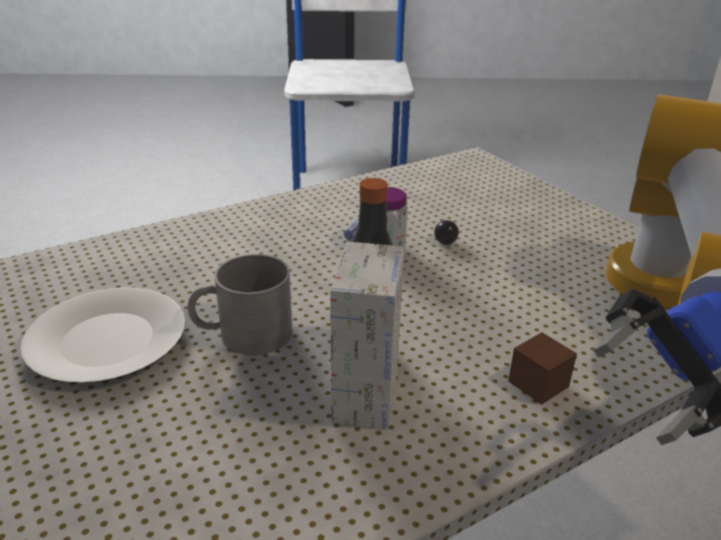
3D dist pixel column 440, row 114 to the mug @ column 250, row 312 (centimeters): 283.7
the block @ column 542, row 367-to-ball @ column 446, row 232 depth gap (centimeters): 30.5
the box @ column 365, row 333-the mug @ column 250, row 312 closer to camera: box
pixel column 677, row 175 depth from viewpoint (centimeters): 79.4
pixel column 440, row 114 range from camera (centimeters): 345.1
